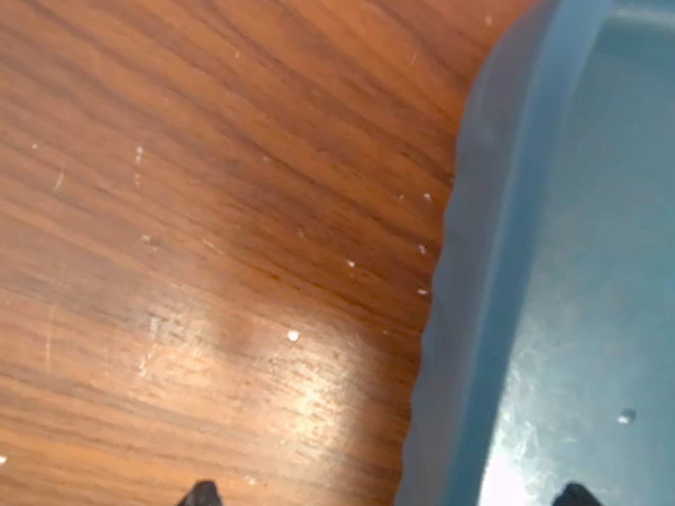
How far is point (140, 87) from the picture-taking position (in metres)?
0.107

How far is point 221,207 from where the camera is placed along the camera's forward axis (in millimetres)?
116

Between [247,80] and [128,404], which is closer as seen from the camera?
[247,80]

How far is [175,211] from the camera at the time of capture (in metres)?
0.116

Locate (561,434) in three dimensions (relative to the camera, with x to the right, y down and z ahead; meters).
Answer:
(0.070, 0.052, 0.140)

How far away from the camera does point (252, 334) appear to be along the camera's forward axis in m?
0.126

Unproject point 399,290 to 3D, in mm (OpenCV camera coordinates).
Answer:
(17, 9, 125)

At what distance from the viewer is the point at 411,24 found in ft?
0.343

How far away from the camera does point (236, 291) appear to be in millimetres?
123

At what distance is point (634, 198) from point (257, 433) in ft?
0.398

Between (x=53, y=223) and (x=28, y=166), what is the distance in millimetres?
13

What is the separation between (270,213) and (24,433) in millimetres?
84

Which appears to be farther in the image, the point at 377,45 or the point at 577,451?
the point at 577,451

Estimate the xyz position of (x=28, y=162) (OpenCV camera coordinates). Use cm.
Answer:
(-7.1, -2.0, 11.1)

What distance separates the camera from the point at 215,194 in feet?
0.377

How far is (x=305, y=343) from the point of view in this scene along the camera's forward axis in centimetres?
12.8

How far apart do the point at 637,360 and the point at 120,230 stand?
0.149m

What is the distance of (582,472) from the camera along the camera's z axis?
145 mm

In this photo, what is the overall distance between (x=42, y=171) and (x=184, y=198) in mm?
32

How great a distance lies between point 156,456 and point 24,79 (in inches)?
3.75
